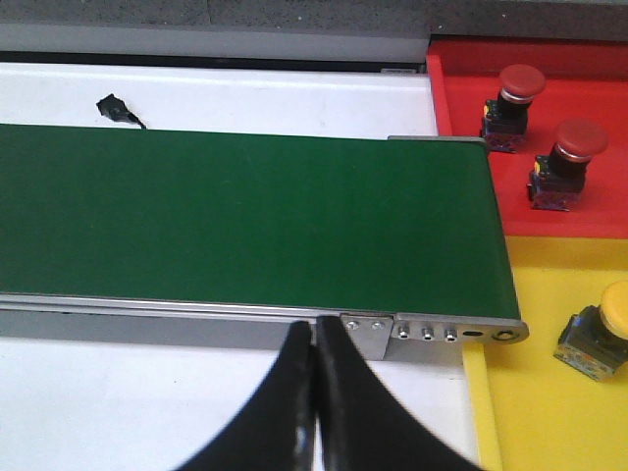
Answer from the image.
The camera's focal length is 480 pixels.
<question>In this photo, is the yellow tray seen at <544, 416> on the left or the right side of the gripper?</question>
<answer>Right.</answer>
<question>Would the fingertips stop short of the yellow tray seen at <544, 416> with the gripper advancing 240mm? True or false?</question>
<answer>False.</answer>
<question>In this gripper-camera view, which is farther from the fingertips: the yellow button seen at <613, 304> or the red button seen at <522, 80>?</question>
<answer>The red button.</answer>
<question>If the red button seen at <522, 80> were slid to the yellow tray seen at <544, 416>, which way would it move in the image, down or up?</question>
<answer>Down.</answer>
